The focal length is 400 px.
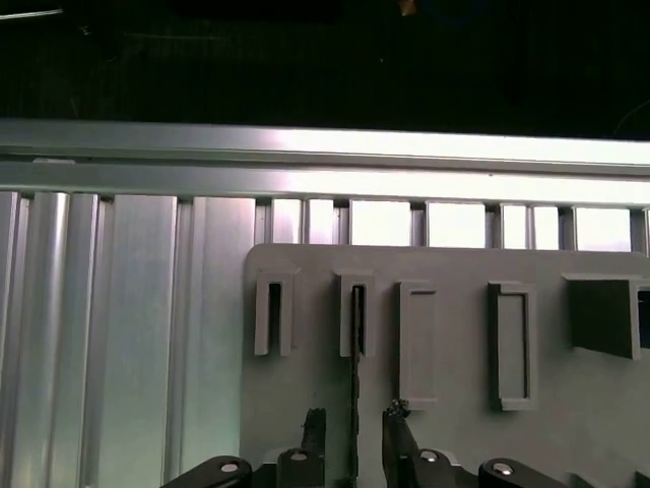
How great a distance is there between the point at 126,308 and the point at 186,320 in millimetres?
30

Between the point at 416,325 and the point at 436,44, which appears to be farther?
the point at 436,44

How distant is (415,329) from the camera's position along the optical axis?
189 millimetres

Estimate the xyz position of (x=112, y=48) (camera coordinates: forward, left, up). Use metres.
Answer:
(1.009, 0.536, 0.510)

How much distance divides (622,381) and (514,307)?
2.84 inches

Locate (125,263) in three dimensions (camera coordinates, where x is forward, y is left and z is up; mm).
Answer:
(199, 98, -7)

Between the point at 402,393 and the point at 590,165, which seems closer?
the point at 402,393

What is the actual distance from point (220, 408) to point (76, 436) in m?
0.071

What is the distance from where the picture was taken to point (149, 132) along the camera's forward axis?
202mm

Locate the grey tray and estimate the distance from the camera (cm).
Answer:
[457, 438], 19.5 cm

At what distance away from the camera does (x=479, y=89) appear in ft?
3.482

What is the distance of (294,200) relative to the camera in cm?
20.5

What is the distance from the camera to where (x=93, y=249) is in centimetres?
19.8

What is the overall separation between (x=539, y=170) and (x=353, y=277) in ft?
0.400

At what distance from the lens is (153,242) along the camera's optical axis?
0.200 metres

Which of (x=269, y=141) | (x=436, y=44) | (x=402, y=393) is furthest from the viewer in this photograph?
(x=436, y=44)

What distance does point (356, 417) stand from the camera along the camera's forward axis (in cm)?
18.1

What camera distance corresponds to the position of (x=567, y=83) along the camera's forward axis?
108.0cm
